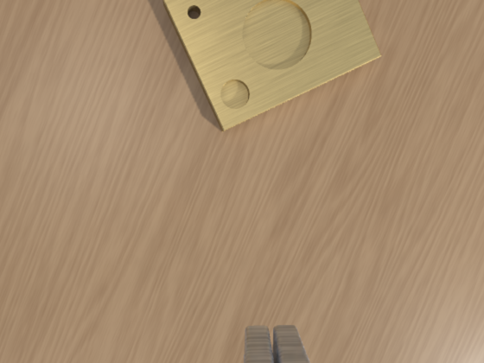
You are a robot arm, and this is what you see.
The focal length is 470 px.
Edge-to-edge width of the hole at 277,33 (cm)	4
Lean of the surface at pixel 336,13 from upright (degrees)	90
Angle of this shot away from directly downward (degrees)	8
